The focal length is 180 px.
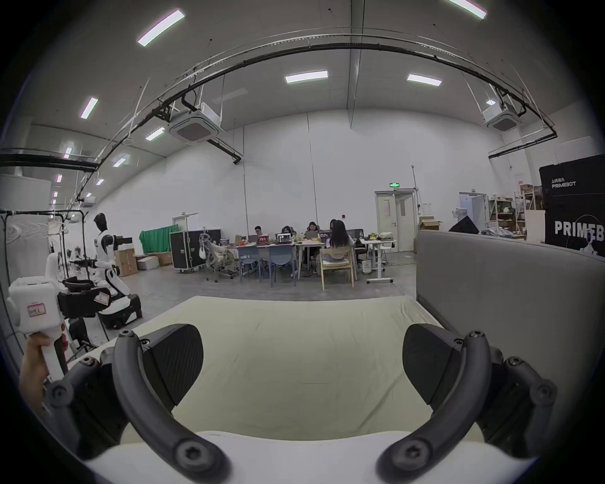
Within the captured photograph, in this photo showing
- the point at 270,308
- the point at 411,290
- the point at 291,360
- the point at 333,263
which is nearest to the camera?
the point at 291,360

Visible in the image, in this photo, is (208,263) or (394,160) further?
(394,160)

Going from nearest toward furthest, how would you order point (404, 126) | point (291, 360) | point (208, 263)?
point (291, 360) → point (208, 263) → point (404, 126)

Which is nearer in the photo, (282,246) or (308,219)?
(282,246)

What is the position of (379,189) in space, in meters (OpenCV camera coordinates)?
(2.668, -1.828, 5.721)

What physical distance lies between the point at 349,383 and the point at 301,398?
0.19 meters

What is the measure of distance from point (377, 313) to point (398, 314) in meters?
0.14

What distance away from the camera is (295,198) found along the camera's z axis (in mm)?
6198

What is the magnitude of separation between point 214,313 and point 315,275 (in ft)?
9.82

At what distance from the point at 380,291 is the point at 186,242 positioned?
529.8 cm

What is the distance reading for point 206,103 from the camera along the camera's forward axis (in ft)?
14.00

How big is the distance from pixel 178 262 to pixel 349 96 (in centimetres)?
769.8

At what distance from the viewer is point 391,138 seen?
5.41 metres

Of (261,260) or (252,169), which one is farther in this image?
(252,169)

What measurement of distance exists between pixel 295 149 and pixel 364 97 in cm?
323.6

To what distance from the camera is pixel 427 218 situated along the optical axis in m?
5.46

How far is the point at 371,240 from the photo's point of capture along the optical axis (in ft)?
10.49

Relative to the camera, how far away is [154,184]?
7250mm

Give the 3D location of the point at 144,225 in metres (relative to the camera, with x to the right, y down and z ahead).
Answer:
(-9.029, -0.973, 7.664)

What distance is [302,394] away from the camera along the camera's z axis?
501mm

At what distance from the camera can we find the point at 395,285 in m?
2.84

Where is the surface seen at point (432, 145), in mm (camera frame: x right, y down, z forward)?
(5018, -3754, 5095)

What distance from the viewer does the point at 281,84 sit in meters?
4.12
